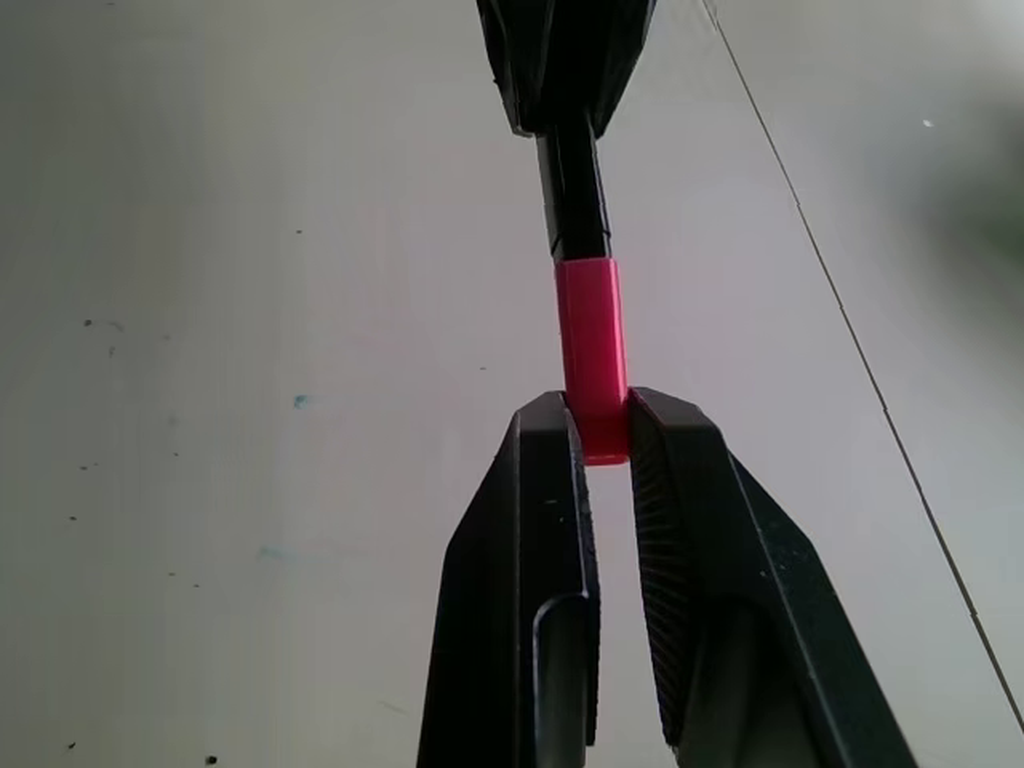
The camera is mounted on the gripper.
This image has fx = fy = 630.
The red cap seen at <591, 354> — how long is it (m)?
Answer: 0.033 m
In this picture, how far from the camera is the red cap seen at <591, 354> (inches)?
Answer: 3.9 in
